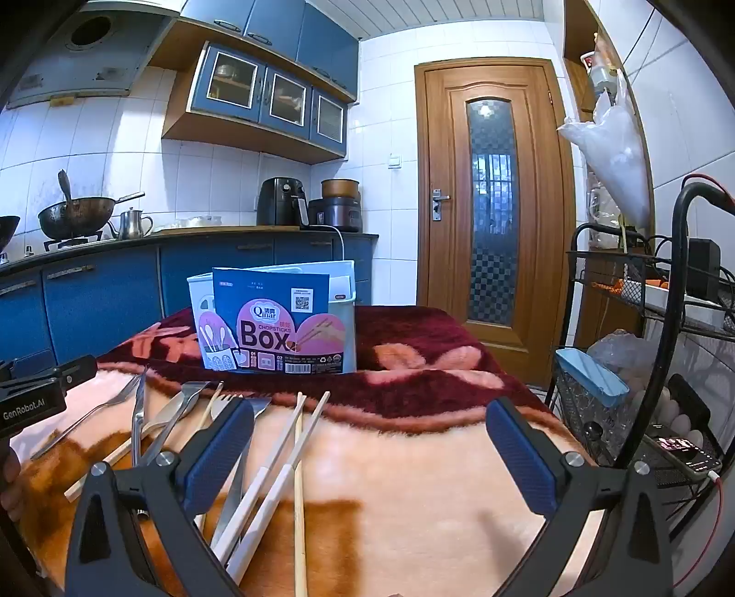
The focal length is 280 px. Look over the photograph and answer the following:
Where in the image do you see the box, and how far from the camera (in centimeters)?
(280,317), 25.4 centimeters

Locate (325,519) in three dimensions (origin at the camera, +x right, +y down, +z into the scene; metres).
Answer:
(-0.022, 0.104, 0.118)

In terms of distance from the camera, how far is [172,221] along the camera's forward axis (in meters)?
1.019

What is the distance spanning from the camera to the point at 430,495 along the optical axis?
13.4 centimetres

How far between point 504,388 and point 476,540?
0.174m

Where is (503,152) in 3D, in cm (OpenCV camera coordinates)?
(70.5, -87.0, 116.4)

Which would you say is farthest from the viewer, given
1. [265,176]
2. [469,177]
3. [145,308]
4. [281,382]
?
[265,176]

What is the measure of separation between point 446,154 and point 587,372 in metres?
1.364

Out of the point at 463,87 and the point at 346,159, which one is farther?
the point at 346,159

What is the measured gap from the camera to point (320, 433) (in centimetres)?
19.1

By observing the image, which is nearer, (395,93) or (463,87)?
(463,87)

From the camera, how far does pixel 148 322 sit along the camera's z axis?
61.9 cm

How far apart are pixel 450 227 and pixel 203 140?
1376 mm

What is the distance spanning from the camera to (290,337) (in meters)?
0.261

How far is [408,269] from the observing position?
1.592m

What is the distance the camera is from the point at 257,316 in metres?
0.254

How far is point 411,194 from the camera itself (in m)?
1.473

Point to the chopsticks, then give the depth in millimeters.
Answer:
[280, 485], 132 millimeters

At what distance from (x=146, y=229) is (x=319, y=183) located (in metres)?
1.198
